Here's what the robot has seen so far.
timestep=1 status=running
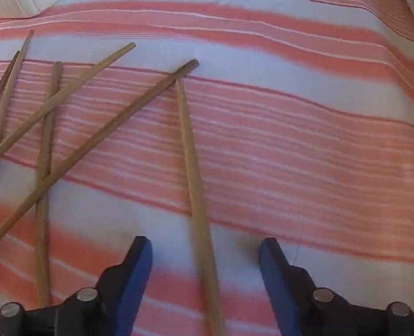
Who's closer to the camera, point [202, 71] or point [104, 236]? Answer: Point [104, 236]
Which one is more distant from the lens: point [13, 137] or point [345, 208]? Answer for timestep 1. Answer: Point [13, 137]
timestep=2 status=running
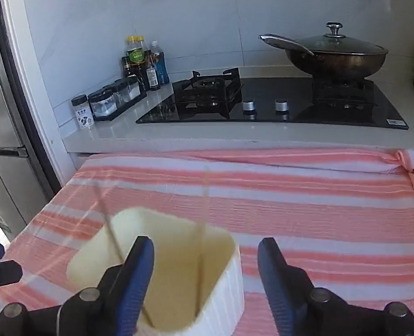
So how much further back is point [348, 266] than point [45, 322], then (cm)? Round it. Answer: 26 cm
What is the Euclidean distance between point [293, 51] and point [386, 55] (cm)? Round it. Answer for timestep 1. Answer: 7 cm
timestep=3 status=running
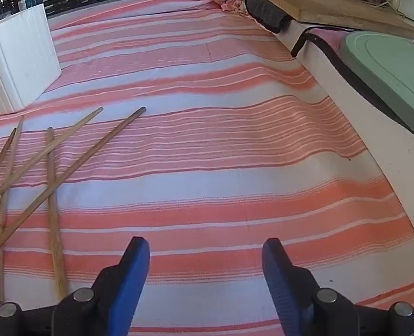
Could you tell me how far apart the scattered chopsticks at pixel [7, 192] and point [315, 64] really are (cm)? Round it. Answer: 32 cm
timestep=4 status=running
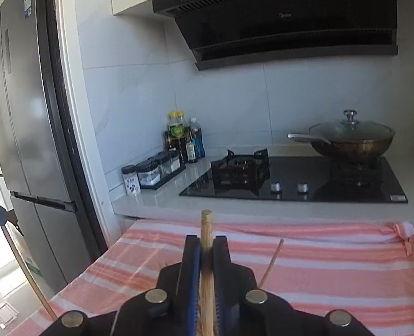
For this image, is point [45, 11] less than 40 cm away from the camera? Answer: No
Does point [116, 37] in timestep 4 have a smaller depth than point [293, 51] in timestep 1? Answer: No
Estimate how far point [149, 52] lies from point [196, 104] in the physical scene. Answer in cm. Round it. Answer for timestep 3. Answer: 18 cm
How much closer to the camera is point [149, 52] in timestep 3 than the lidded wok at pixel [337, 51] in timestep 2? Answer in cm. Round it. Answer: 19 cm
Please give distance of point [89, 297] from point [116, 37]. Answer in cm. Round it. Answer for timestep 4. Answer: 94 cm
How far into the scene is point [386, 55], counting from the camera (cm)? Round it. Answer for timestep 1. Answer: 15 cm
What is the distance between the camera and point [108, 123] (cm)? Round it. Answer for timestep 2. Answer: 83 cm
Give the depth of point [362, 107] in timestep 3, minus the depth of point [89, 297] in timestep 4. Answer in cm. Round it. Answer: -37 cm
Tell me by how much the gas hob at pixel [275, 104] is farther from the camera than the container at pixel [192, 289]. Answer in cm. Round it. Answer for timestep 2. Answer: 38 cm
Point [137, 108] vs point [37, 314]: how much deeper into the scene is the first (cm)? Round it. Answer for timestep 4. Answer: 62 cm
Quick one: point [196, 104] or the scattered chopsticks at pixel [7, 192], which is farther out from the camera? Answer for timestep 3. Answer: Point [196, 104]
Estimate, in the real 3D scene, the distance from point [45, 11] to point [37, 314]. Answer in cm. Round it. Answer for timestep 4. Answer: 96 cm
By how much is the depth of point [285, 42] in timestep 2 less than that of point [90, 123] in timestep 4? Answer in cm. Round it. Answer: 37 cm
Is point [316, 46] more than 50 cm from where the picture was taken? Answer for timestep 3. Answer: No
